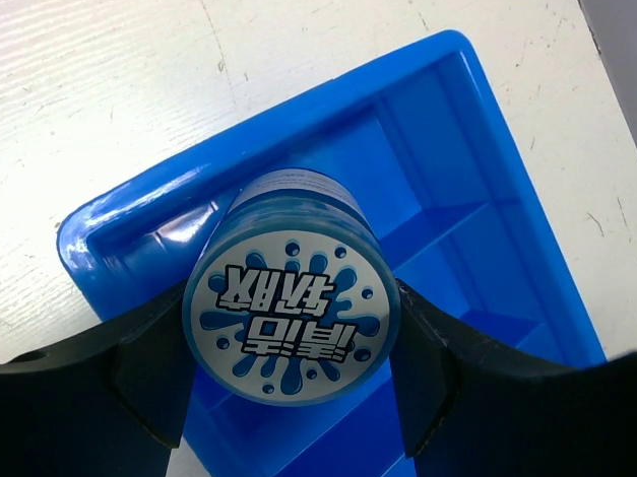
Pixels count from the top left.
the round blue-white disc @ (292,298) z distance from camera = 10.8 centimetres.
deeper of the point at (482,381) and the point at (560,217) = The point at (560,217).
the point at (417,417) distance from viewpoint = 9.8 centimetres.
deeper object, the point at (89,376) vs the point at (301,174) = The point at (301,174).
